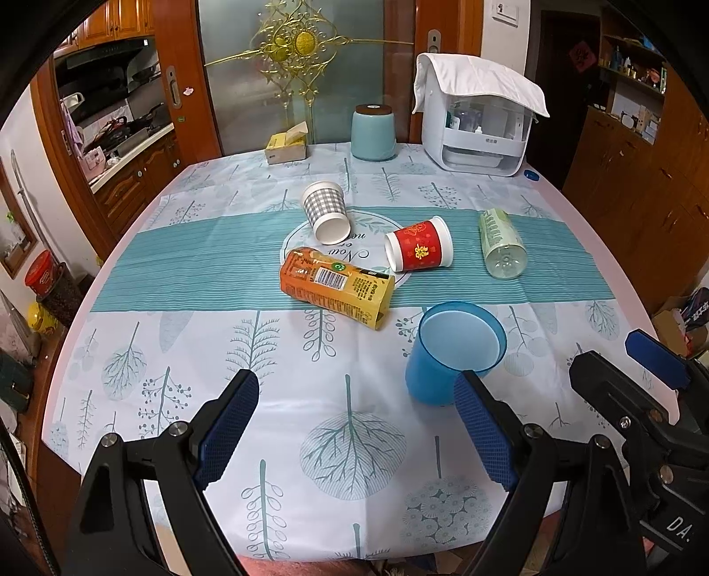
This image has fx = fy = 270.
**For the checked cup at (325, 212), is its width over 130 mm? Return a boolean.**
false

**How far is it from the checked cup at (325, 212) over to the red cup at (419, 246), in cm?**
around 13.9 cm

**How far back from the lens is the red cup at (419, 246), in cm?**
around 33.0 cm

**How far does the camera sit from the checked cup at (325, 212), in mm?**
around 370 mm

